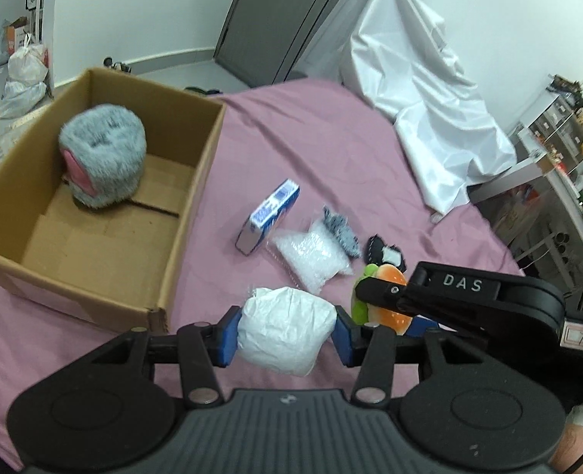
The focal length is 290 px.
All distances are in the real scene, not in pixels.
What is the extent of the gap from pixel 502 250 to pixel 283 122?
1.671 feet

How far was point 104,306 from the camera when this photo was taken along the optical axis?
0.407 feet

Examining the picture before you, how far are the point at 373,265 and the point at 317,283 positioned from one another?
73 millimetres

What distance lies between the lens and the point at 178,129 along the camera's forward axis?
0.811 ft

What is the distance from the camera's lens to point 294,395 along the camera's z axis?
5.9 centimetres

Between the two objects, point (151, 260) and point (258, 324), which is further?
point (151, 260)

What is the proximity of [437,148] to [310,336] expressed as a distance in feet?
2.113

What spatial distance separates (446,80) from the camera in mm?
650

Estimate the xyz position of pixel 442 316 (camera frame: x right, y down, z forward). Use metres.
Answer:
(0.076, 0.040, 0.126)

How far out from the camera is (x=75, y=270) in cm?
18.5

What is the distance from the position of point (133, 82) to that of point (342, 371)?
1.067ft

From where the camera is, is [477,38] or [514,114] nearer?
[477,38]

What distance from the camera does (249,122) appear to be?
367 millimetres

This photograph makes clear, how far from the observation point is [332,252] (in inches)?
11.03

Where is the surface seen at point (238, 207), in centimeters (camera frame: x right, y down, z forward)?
(-5.4, -3.1, 29.3)

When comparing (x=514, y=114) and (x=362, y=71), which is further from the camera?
(x=514, y=114)

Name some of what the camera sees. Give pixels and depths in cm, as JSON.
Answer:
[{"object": "cardboard box", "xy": [192, 202], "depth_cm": 17.7}, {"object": "pink bedcover", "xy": [290, 149], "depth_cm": 35.8}, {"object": "grey furry plush", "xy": [101, 167], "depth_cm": 18.2}]

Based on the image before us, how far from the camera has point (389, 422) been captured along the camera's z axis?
4.9cm
